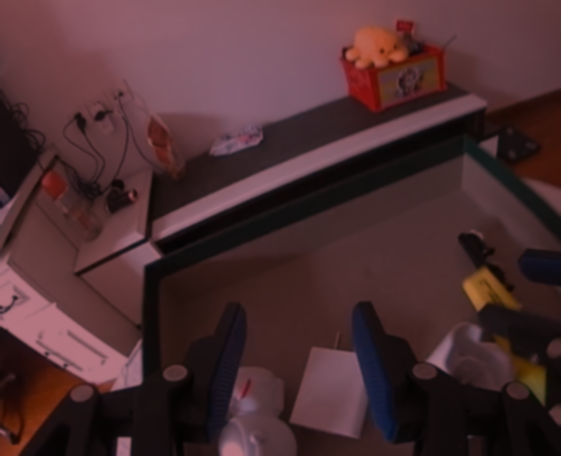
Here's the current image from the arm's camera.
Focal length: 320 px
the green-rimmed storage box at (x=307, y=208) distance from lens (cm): 23.7
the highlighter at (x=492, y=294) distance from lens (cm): 16.5
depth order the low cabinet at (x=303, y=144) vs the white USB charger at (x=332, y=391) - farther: low cabinet
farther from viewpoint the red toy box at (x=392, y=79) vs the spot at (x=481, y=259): red toy box at (x=392, y=79)
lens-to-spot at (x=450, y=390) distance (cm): 6.3
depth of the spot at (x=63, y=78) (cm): 84.1
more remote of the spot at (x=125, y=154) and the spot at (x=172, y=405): spot at (x=125, y=154)
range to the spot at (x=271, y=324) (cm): 23.1
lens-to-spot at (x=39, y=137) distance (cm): 93.0
